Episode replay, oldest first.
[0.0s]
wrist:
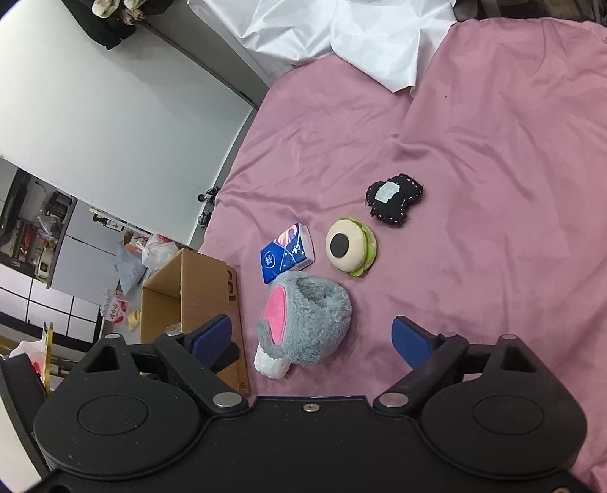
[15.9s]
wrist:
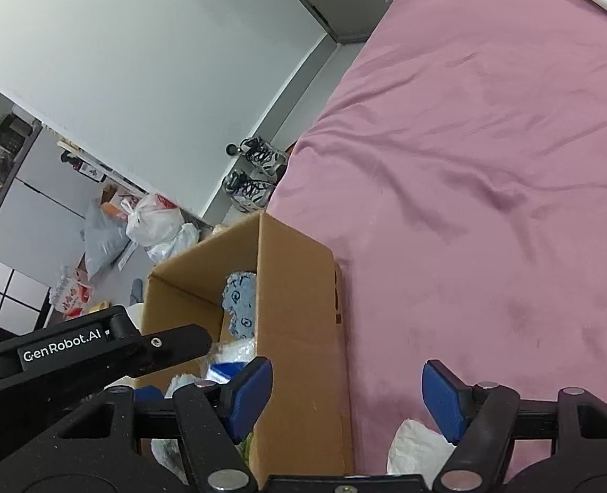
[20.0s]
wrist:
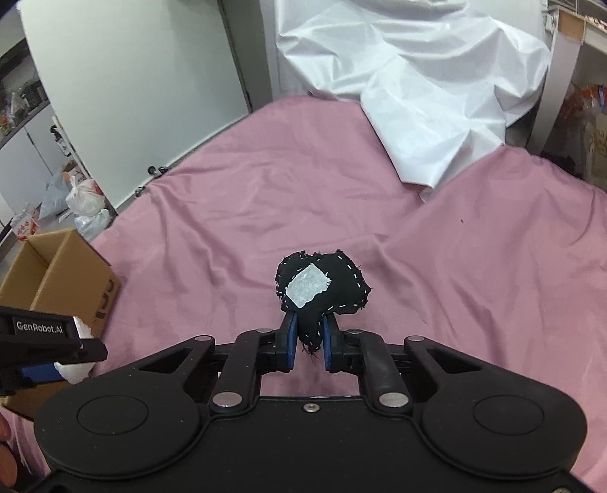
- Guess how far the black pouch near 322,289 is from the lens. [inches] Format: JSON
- {"estimate_in": 5.5}
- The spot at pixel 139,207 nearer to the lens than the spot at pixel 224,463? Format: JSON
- {"estimate": false}
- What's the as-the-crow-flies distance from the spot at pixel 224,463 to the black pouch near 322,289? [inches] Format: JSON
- {"estimate_in": 4.1}
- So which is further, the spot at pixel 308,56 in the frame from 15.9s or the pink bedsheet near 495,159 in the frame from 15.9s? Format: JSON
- {"estimate": "spot at pixel 308,56 in the frame from 15.9s"}
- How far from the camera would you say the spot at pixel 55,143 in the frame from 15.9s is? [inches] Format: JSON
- {"estimate_in": 75.5}
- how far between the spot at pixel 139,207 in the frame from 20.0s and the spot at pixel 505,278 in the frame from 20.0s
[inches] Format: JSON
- {"estimate_in": 17.8}
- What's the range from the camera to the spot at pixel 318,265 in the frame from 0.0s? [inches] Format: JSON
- {"estimate_in": 12.4}
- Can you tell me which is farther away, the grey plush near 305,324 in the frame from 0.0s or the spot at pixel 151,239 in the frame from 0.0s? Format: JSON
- {"estimate": "spot at pixel 151,239 in the frame from 0.0s"}
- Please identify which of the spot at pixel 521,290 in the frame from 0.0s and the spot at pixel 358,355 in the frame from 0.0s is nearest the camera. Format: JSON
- {"estimate": "spot at pixel 521,290 in the frame from 0.0s"}
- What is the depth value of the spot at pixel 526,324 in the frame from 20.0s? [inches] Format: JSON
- {"estimate_in": 6.3}
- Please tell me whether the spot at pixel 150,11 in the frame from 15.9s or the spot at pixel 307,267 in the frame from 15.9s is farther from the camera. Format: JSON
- {"estimate": "spot at pixel 150,11 in the frame from 15.9s"}
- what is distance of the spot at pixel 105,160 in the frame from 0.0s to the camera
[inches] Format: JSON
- {"estimate_in": 40.0}
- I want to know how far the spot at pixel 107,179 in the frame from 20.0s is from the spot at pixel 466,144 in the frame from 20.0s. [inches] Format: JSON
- {"estimate_in": 53.7}
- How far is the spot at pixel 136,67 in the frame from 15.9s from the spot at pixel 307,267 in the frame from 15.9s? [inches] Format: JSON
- {"estimate_in": 45.2}
